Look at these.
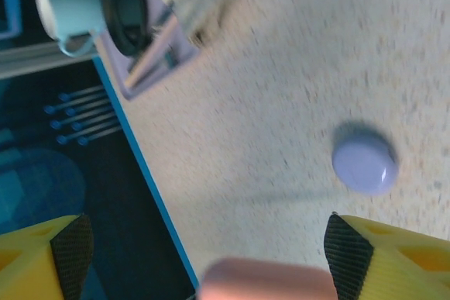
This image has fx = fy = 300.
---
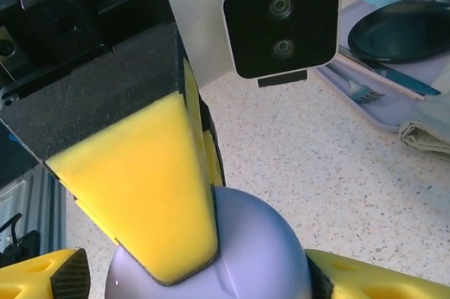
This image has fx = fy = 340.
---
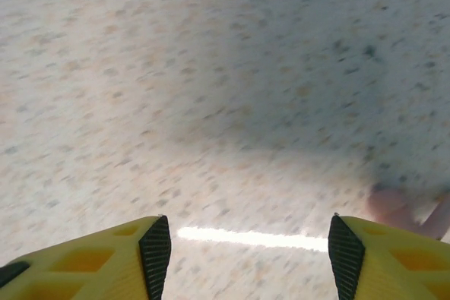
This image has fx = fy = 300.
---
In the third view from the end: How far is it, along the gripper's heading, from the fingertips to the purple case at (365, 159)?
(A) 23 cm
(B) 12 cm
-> (B) 12 cm
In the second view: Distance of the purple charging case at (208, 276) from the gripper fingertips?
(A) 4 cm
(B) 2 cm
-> (B) 2 cm
